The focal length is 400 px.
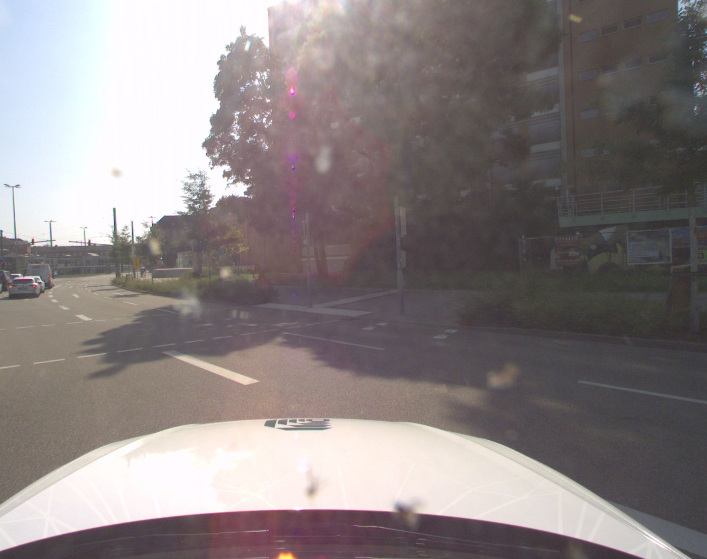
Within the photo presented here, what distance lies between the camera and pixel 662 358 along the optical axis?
6.86 metres

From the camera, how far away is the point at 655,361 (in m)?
6.69

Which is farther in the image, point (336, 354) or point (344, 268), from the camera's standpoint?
point (344, 268)

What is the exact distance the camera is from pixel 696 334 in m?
8.00

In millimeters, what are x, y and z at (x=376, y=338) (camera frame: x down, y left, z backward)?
(1225, -412, -8762)

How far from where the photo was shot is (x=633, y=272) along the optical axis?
16.4 m

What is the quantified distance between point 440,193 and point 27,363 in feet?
60.2

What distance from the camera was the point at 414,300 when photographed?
50.2 ft

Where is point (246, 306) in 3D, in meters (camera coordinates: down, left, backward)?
(1.12, 4.52, -16.23)

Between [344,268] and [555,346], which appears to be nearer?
[555,346]

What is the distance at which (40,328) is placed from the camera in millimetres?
10361

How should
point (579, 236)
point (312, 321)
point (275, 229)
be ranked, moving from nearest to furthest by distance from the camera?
point (312, 321) < point (579, 236) < point (275, 229)

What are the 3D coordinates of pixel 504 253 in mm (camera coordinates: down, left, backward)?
(-1688, -9264, -27119)

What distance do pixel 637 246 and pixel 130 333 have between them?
681 inches

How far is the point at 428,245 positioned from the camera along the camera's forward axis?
31820 millimetres

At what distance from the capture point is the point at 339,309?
1389 cm

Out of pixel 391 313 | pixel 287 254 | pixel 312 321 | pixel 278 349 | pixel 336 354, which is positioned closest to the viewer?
pixel 336 354

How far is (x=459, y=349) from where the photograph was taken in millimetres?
7602

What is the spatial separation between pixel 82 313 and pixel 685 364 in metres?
16.7

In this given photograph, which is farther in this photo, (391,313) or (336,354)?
(391,313)

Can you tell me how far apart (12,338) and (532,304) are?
1212cm

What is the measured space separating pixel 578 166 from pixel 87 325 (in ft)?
42.3

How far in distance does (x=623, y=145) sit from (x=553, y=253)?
37.8 feet
